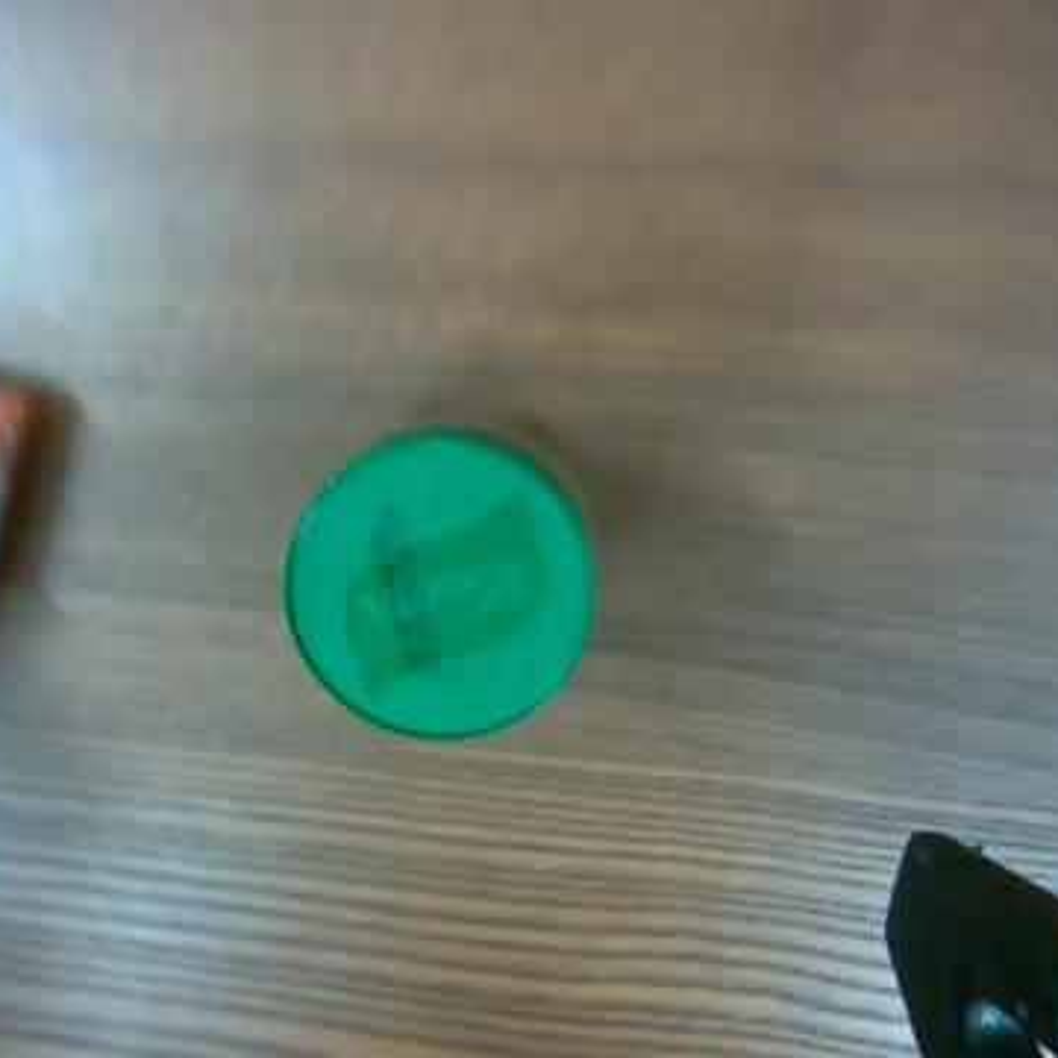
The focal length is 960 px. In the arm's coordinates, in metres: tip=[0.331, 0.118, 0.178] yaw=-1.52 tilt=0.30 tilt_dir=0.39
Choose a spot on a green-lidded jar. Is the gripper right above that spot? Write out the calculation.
Green-lidded jar: pixel (445, 548)
Where the gripper would land: (483, 625)
Error right in the picture: about -0.007 m
Error up in the picture: about 0.016 m
Picture right, in the arm's axes = (cos(yaw), sin(yaw)) = (cos(-1.52), sin(-1.52)) = (0.051, -0.999)
Picture up, in the arm's axes = (-sin(yaw), cos(yaw)) = (0.999, 0.051)
Move = error right * picture right + error up * picture up = -0.007 * (0.051, -0.999) + 0.016 * (0.999, 0.051) = (0.016, 0.008) m
New position = tip + move = (0.331, 0.118) + (0.016, 0.008) = (0.347, 0.126) m
Length of the move = sqrt(0.016^2 + 0.008^2) = 0.018 m
Lined up (within 0.02 m)? 0.018 < 0.02, so yes
